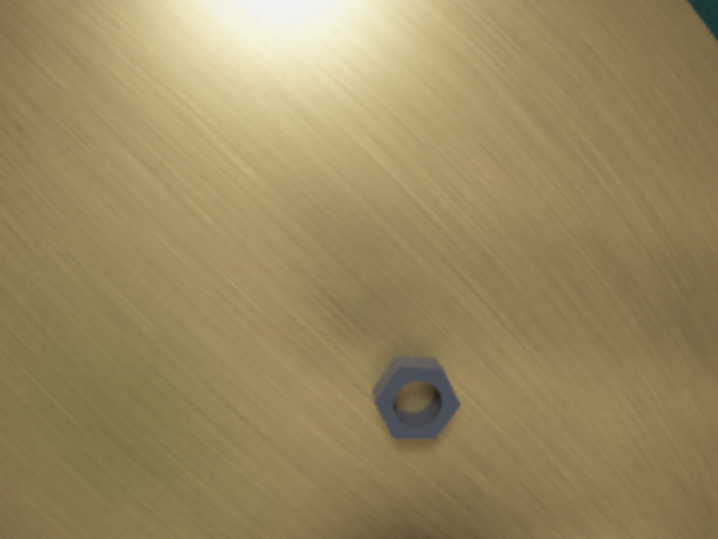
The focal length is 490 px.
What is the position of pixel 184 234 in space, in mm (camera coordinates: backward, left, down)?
(-163, 60, -13)

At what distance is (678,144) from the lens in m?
0.165

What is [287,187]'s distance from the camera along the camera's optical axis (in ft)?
0.533

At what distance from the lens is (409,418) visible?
0.164 m

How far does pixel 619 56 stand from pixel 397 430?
0.543 feet

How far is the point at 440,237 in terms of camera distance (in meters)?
0.166

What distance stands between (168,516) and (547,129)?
212mm

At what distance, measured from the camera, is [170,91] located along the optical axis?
6.21 inches

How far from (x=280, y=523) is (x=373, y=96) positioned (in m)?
0.165

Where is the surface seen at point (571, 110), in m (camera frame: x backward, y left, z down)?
(-0.163, -0.077, -0.060)

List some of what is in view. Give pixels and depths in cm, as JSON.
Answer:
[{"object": "nut", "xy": [425, 416], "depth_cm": 16.4}]

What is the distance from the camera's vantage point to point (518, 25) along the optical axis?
0.159 m

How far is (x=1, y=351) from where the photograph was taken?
164mm

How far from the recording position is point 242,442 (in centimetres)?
17.0
